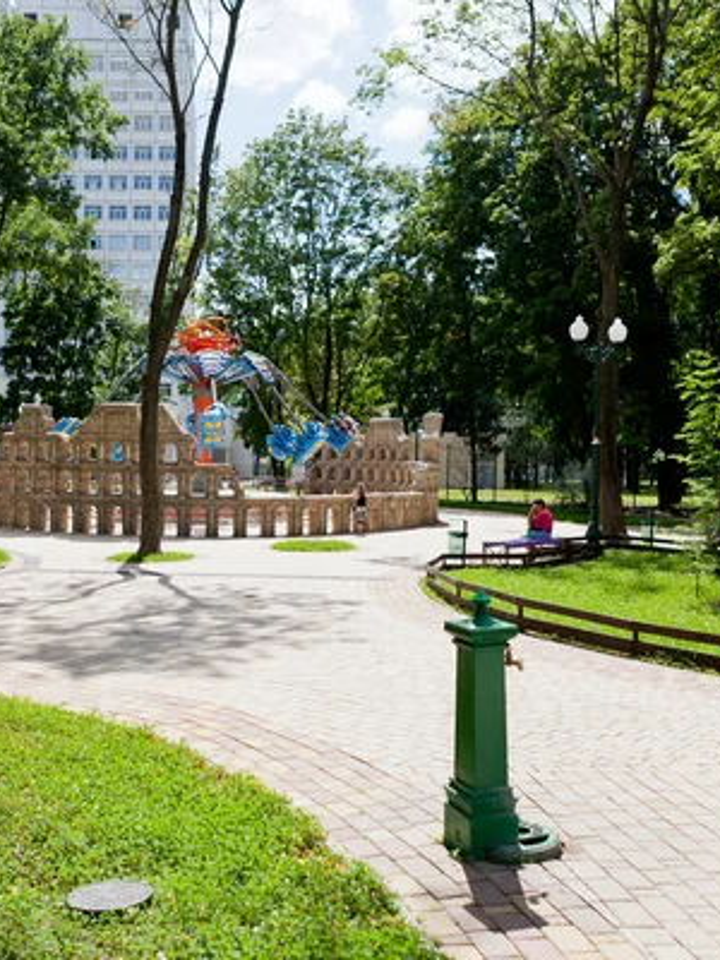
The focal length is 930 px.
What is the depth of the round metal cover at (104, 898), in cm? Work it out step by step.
Opposite edges: (65, 899), (154, 892)
Actual span ≈ 39.6 cm
Apparent span = sqrt((154 - 65)^2 + (899 - 892)^2) = 89 px
Depth = focal length * actual span / apparent span = 930 * 39.6 / 89 = 413.8 cm
